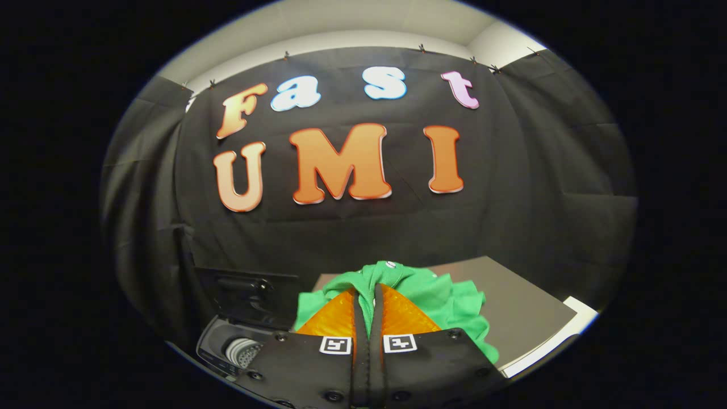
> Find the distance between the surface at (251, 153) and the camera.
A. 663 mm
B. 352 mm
A
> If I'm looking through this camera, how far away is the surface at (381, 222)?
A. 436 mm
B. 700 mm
B
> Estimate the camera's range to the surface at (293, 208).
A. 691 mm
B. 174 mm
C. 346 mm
A
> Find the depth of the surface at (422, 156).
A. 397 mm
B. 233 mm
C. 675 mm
C
